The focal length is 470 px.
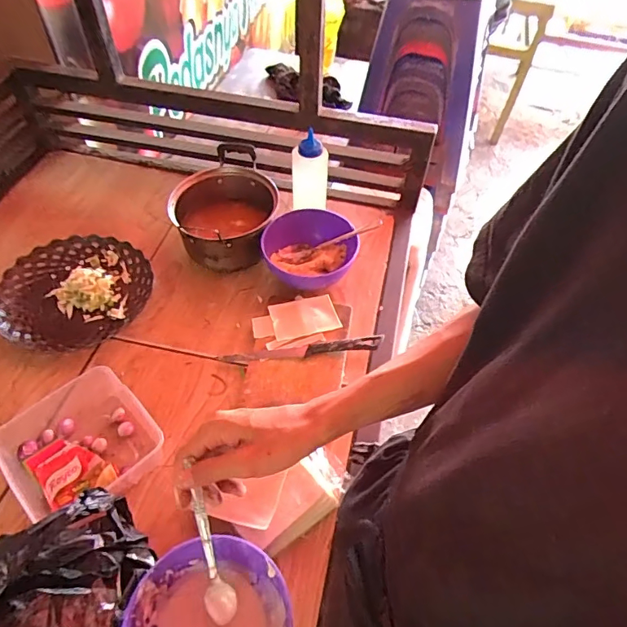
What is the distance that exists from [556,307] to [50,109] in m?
0.987

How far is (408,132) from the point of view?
2.634 ft

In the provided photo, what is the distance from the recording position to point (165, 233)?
852 millimetres

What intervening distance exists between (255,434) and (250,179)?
537 millimetres

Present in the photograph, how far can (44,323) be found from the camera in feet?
2.373

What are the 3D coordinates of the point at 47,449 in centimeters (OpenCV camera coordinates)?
(-32.9, 16.8, 58.3)

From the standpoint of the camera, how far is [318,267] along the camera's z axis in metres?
0.754

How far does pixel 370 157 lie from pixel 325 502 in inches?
23.07

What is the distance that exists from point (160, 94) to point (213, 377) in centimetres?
52.0

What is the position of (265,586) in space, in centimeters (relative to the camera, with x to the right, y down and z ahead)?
(-5.0, 28.2, 48.7)

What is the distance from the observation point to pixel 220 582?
45.5cm

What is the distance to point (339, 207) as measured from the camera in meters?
0.908

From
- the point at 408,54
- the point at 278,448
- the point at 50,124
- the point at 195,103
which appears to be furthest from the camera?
the point at 408,54

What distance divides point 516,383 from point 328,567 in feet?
1.162

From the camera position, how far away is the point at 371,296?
79.5 centimetres

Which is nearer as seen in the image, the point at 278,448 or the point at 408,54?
the point at 278,448

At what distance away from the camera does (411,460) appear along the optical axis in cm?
39.2

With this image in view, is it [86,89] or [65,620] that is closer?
[65,620]

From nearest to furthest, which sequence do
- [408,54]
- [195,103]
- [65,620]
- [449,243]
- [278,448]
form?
[278,448] < [65,620] < [195,103] < [408,54] < [449,243]

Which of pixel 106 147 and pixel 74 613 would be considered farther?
pixel 106 147

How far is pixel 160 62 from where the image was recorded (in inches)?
48.65

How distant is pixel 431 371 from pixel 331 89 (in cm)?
139.9

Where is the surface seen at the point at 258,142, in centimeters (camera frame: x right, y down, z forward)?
(-10.1, -31.5, 86.5)
